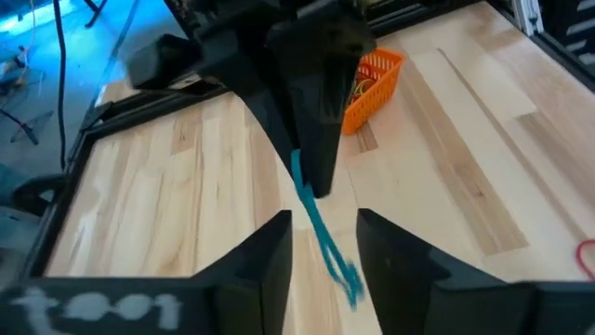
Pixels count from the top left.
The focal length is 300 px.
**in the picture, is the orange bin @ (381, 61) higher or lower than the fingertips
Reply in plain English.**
In the picture, the orange bin @ (381, 61) appears higher than the fingertips.

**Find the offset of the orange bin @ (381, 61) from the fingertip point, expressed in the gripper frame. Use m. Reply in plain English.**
My fingers reach the orange bin @ (381, 61) once I move 0.095 m right, 0.055 m up and 0.317 m forward.

